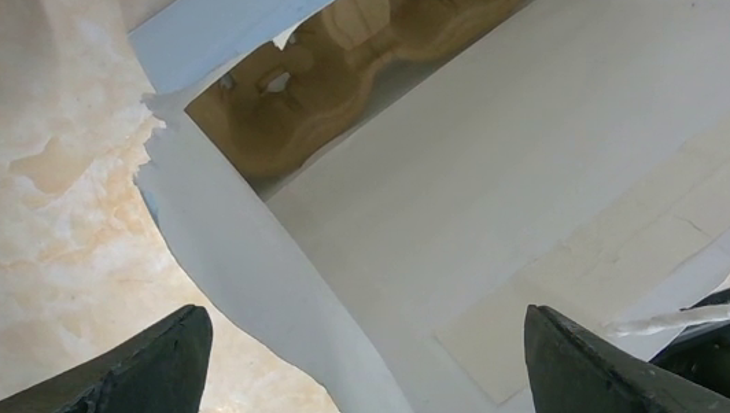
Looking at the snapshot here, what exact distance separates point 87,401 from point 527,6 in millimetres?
344

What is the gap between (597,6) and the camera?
316mm

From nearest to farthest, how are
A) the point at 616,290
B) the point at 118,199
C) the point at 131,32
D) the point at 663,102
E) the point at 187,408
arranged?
the point at 187,408
the point at 616,290
the point at 663,102
the point at 131,32
the point at 118,199

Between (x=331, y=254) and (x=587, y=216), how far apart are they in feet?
0.356

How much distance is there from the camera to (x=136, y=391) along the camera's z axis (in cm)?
10.0

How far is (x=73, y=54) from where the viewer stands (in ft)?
1.060

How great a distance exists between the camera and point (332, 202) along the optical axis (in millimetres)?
304

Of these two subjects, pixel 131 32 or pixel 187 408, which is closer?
pixel 187 408

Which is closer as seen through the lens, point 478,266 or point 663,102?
point 478,266

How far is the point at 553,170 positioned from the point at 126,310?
27.9cm

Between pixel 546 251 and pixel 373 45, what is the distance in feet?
0.597

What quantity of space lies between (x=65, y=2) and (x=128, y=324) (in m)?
0.195

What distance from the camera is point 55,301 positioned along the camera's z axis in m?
0.359

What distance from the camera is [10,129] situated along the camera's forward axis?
1.058 ft

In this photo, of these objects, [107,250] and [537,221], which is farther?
[107,250]

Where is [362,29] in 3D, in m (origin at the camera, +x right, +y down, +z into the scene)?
(-0.001, -0.098, 0.335)

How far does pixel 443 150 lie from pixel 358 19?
9.7 centimetres

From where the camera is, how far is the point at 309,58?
341 millimetres

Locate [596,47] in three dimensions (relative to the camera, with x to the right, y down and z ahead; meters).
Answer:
(0.111, -0.076, 0.288)

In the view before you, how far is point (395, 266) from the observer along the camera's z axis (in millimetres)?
236

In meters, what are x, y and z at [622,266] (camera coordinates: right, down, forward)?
(0.082, 0.019, 0.187)

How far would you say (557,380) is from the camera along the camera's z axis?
0.120 metres

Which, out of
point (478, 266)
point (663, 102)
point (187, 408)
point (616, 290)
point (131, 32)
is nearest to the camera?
point (187, 408)
